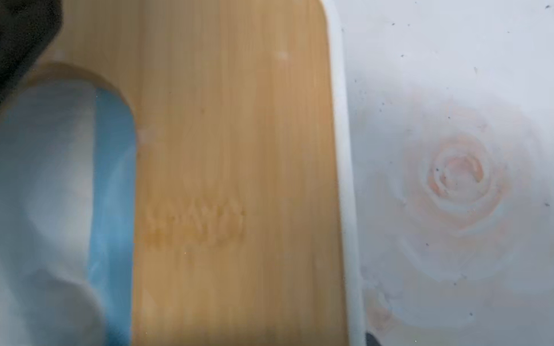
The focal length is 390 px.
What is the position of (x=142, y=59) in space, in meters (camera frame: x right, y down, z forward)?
(-0.033, -0.026, 0.090)

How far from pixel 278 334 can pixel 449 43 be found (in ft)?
0.474

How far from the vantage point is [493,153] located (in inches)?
6.73

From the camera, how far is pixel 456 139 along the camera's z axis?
0.548 feet

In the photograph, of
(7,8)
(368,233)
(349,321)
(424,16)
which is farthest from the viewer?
(424,16)

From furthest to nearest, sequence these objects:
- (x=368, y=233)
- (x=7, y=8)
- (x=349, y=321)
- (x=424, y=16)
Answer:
(x=424, y=16)
(x=368, y=233)
(x=349, y=321)
(x=7, y=8)

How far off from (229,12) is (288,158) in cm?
3.9

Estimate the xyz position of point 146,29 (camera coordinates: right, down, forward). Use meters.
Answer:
(-0.033, -0.034, 0.092)

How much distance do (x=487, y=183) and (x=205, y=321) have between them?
0.444 ft

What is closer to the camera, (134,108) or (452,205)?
(134,108)

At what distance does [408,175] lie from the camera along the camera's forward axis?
159 mm

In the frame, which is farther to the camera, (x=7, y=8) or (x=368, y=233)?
(x=368, y=233)

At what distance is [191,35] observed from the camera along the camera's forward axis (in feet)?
0.308

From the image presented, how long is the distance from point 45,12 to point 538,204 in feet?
0.620

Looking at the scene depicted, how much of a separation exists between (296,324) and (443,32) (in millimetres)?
142

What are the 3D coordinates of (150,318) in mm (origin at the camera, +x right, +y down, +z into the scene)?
(-25, 26, 77)

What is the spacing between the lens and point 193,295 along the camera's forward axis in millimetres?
80

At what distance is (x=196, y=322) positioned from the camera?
0.260ft

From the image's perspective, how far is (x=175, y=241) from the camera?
0.269ft

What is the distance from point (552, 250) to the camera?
6.75 inches

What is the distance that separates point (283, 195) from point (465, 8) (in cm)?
14.2

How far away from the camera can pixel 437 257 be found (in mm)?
157

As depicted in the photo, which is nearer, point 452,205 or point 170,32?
point 170,32
